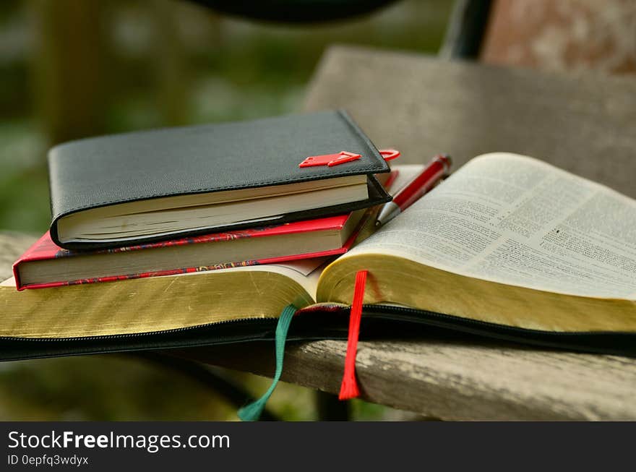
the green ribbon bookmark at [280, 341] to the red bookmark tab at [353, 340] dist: 25 millimetres
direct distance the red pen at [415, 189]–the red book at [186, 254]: 106 millimetres
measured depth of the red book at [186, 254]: 382 millimetres
